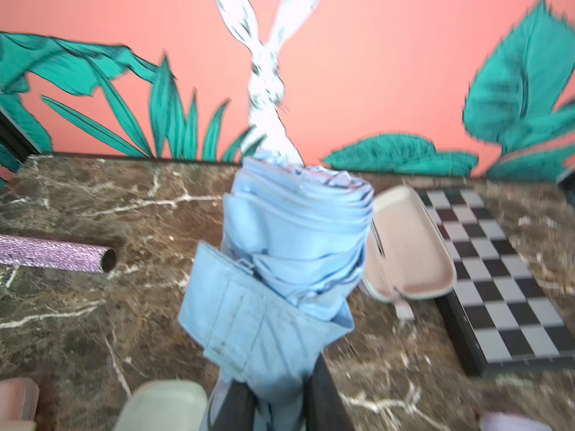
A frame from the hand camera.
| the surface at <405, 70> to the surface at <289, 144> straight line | 9 in |
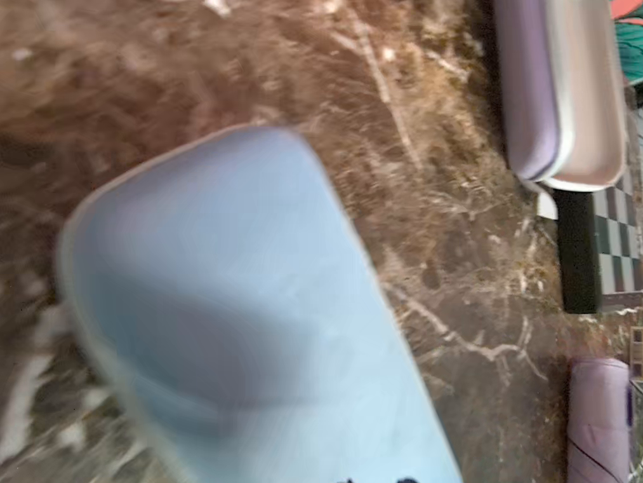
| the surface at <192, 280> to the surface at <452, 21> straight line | 10 in |
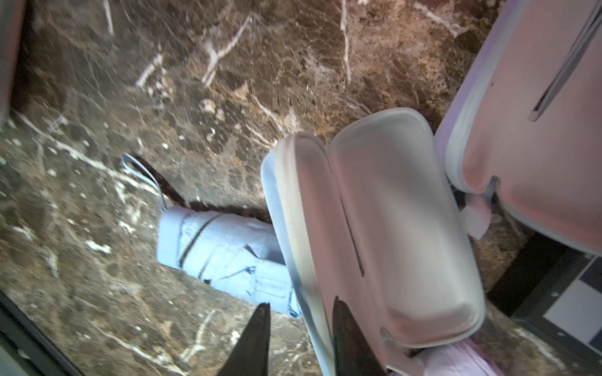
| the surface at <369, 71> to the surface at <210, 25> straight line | 6 in |
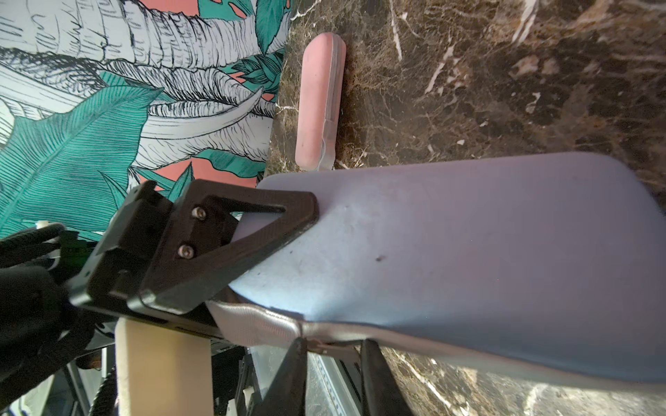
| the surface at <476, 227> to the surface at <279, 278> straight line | 3 in |
